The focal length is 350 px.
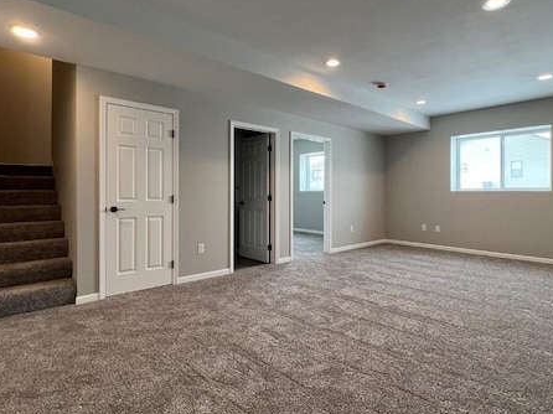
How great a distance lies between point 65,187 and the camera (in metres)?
4.07

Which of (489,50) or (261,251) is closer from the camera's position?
(489,50)

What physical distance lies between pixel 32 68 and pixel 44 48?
377cm

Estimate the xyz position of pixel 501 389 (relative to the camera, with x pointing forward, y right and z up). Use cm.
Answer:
(202, 132, -107)

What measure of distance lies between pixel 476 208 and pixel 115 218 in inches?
231

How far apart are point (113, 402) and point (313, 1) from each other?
3.02 meters

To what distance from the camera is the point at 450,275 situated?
4.67 meters

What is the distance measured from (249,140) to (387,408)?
4.83 m

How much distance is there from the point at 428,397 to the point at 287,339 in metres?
1.10

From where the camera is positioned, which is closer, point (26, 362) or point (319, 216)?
point (26, 362)

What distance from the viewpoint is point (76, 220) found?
3731mm

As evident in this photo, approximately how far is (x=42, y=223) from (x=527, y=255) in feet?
23.1

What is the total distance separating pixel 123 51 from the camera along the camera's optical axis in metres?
3.21

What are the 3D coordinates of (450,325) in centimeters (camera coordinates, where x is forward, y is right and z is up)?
(298, 151, -102)

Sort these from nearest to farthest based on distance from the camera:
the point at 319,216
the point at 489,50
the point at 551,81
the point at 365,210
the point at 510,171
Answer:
the point at 489,50
the point at 551,81
the point at 510,171
the point at 365,210
the point at 319,216

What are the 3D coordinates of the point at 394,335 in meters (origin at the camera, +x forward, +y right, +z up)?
(2.79, 0.96, -1.02)

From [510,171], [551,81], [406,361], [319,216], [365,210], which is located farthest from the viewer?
[319,216]

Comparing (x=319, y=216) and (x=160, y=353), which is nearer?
(x=160, y=353)

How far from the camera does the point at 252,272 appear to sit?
16.5 feet

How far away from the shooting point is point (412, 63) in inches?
154

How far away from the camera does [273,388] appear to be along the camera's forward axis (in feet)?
6.81

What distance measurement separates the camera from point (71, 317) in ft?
10.8

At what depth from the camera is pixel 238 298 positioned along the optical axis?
3.82 m
